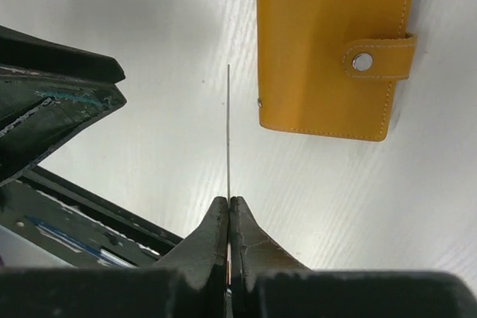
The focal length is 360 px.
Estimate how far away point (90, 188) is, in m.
0.379
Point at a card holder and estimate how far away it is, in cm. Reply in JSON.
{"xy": [335, 41], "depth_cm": 18.9}
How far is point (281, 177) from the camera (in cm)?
26.8
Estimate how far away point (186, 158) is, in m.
0.298
